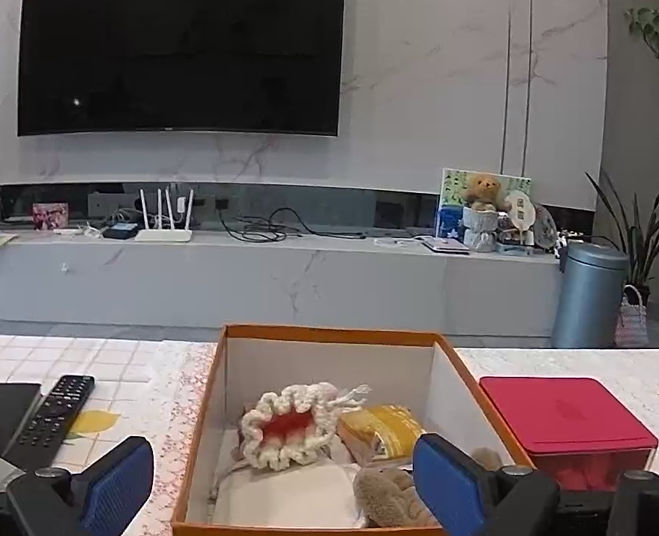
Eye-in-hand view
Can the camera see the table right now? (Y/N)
Y.
